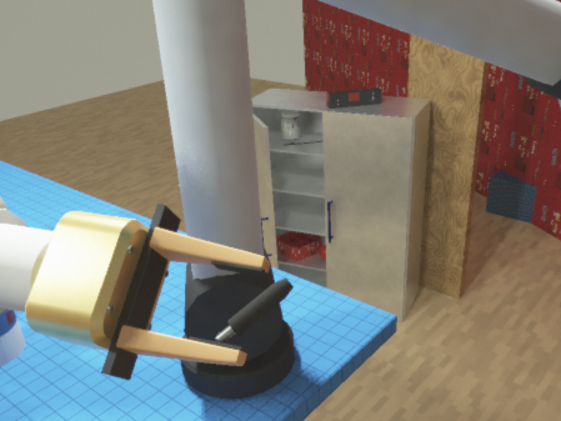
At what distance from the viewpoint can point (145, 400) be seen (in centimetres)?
65.5

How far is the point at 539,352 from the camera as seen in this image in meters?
2.030

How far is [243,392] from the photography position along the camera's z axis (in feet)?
2.095

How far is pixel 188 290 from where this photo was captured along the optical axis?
0.633 meters

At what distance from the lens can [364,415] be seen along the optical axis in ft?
5.959

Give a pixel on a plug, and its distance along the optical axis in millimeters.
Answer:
[256, 309], 305 millimeters

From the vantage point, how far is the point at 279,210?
247.9 centimetres

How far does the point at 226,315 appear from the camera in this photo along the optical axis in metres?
0.607

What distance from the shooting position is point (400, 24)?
0.571 meters
